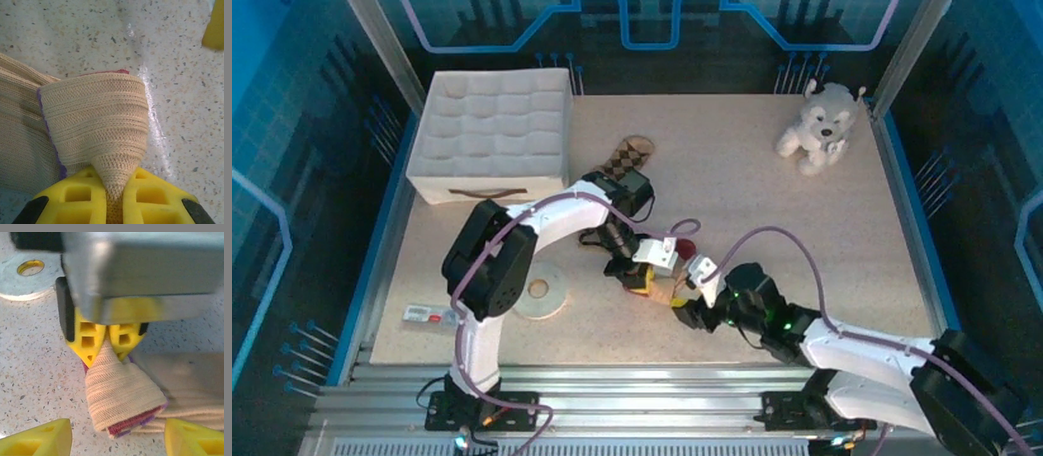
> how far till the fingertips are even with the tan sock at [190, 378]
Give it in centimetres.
9.2 centimetres
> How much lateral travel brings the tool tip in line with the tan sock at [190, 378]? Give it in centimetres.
right by 7.0 centimetres
